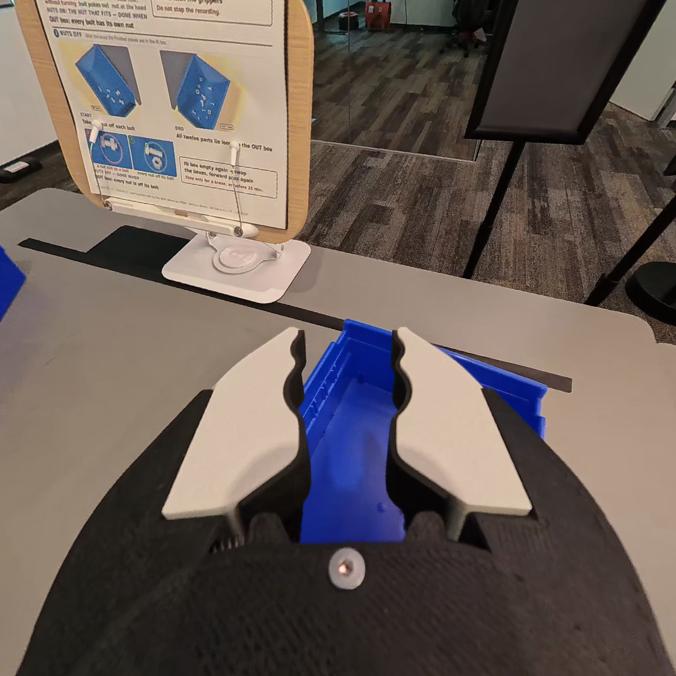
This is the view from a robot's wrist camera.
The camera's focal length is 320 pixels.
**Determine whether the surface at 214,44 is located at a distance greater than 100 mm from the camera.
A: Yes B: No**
A

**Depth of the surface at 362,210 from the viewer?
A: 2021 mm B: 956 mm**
A

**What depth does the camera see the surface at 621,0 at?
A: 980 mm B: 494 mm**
B

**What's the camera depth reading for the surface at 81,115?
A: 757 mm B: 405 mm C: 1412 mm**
B

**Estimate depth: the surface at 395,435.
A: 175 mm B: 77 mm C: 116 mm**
B

